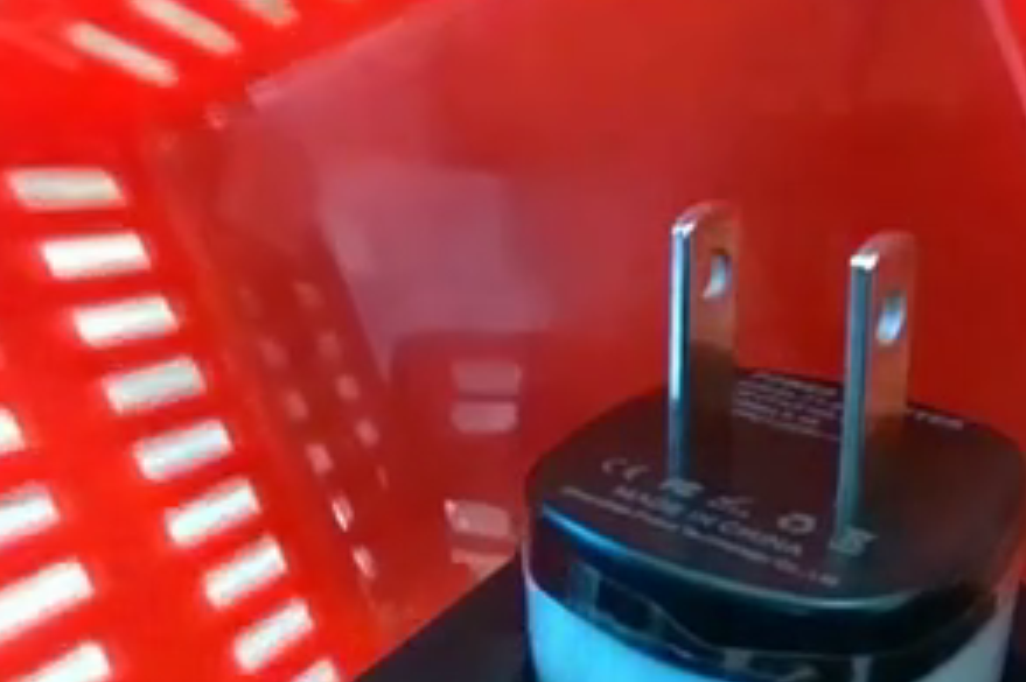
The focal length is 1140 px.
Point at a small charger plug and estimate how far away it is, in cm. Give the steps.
Pixel: (779, 512)
Edges: (527, 570), (1003, 656)
Size in pixels = √((1003 − 527)² + (656 − 570)²) = 484 px
Physical size ≈ 3.3 cm
Depth = focal length × physical size ÷ size in pixels = 1140 × 3.3 ÷ 484 = 7.8 cm
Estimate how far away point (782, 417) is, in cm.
9.0
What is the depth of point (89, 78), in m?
0.115
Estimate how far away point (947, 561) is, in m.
0.072
